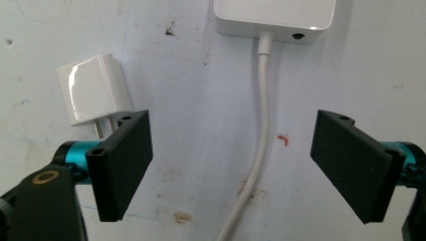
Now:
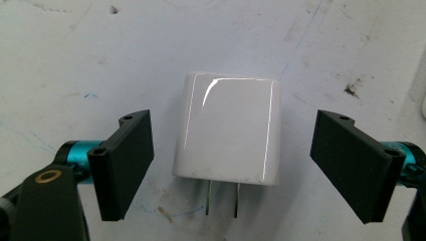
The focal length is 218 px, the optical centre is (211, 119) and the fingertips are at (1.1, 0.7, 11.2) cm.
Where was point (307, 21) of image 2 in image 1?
out of view
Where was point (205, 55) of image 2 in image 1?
[74, 49]
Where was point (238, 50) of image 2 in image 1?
[92, 36]
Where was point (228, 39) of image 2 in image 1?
[84, 31]
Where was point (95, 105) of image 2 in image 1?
[31, 107]
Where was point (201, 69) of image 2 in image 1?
[72, 61]
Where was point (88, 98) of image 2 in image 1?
[25, 104]
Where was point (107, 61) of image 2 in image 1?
[22, 78]
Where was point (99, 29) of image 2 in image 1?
[8, 59]
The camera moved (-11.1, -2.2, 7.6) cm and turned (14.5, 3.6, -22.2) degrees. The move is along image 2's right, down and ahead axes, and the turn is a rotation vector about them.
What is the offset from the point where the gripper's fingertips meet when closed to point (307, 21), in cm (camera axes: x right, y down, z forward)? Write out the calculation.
Same point in image 1: out of view, so can't triangulate
Depth by eye: about 14.2 cm
Right of the camera = (x - centre x) * depth / focal length = (307 - 211) * 14.2 / 218 = 6.3 cm
Down from the camera = (y - centre y) * depth / focal length = (21 - 119) * 14.2 / 218 = -6.4 cm
From the fingertips = (right, down, depth) - fingertips = (6.3, -6.4, 14.2) - (1.1, 0.7, 11.2) = (5.2, -7.1, 3.0) cm
Is that point where the fingertips would close? no
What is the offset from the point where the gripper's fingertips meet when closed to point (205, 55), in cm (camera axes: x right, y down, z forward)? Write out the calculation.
Same point in image 1: (74, 49)
Lens distortion: small
With the camera's turn undone = (74, 49) rotated by (-14.5, -3.6, 22.2) degrees = (91, 57)
Parallax in x = 91 - 205 = -114 px
Pixels from centre = 91 - 211 = -120 px
Depth = (focal length * move right - pixels from centre * move ahead) / parallax = (218 * (-11.1) - (-120) * 7.6) / (-114) = (-2419.8 - (-912)) / (-114) = -1507.8 / (-114) = 13.2 cm
Right of the camera = (x - centre x) * depth / focal length = (205 - 211) * 13.2 / 218 = -0.4 cm
Down from the camera = (y - centre y) * depth / focal length = (55 - 119) * 13.2 / 218 = -3.9 cm
From the fingertips = (right, down, depth) - fingertips = (-0.4, -3.9, 13.2) - (1.1, 0.7, 11.2) = (-1.5, -4.6, 2.0) cm
Is that point where the fingertips would close? no
